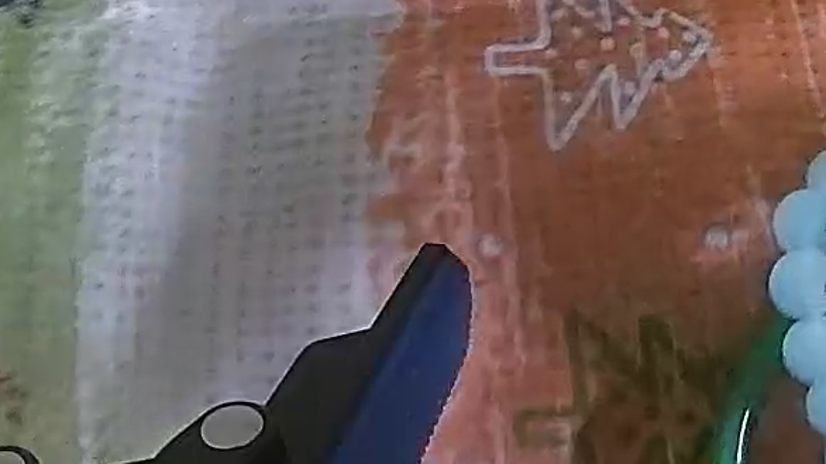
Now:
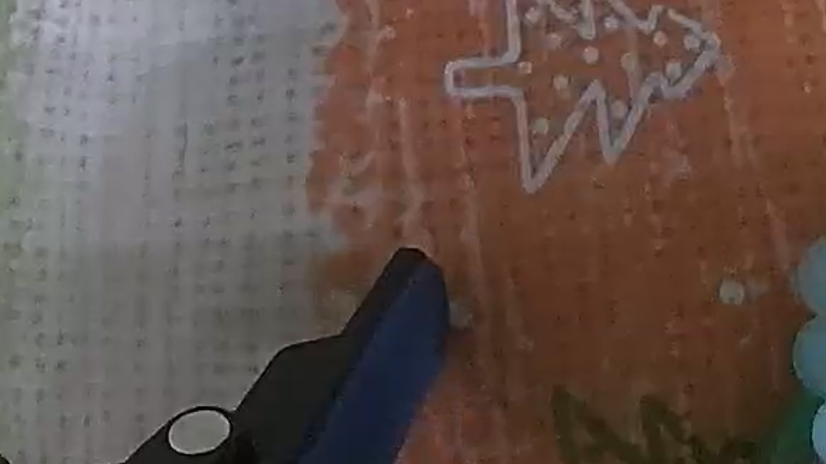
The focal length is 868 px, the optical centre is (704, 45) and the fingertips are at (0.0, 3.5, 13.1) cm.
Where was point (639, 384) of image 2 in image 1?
[637, 306]
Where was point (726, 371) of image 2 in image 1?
[710, 299]
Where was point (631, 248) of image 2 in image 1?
[635, 197]
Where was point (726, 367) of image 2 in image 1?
[710, 296]
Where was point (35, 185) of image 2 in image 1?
[126, 137]
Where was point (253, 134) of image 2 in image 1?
[321, 99]
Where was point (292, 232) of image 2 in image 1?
[353, 176]
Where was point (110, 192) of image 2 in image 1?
[193, 145]
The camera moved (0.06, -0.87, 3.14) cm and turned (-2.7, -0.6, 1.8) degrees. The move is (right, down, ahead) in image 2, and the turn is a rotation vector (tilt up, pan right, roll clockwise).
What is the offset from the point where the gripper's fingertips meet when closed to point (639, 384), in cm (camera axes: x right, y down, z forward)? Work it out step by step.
Same point in image 1: (637, 306)
Lens distortion: large, but it has little effect on this depth
With the camera's turn undone = (637, 306) rotated by (2.7, 0.6, -1.8) degrees = (654, 264)
Shift in y = 264 - 384 = -120 px
Pixels from centre = 264 - 45 = 219 px
Depth = (focal length * move down - pixels from centre * move ahead) / shift = (868 * (-0.87) - 219 * 3.14) / (-120) = (-755.16 - 687.66) / (-120) = -1442.82 / (-120) = 12.0 cm
Right of the camera ≈ -1.0 cm
Down from the camera ≈ 5.0 cm
Offset = (right, down, depth) - fingertips = (-1.0, 5.0, 12.0) - (0.0, 3.5, 13.1) = (-1.0, 1.5, -1.1) cm
Between the fingers? maybe
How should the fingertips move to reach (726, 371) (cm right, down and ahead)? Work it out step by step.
Same point in image 1: (710, 299)
Lens distortion: small
With the camera's turn undone = (710, 299) rotated by (2.7, 0.6, -1.8) degrees = (726, 255)
Shift in y = 255 - 371 = -116 px
Pixels from centre = 255 - 45 = 210 px
Depth = (focal length * move down - pixels from centre * move ahead) / shift = (868 * (-0.87) - 210 * 3.14) / (-116) = (-755.16 - 659.4) / (-116) = -1414.56 / (-116) = 12.2 cm
Right of the camera ≈ 0.3 cm
Down from the camera ≈ 4.8 cm
Offset = (right, down, depth) - fingertips = (0.3, 4.8, 12.2) - (0.0, 3.5, 13.1) = (0.3, 1.3, -0.9) cm
Between the fingers? maybe
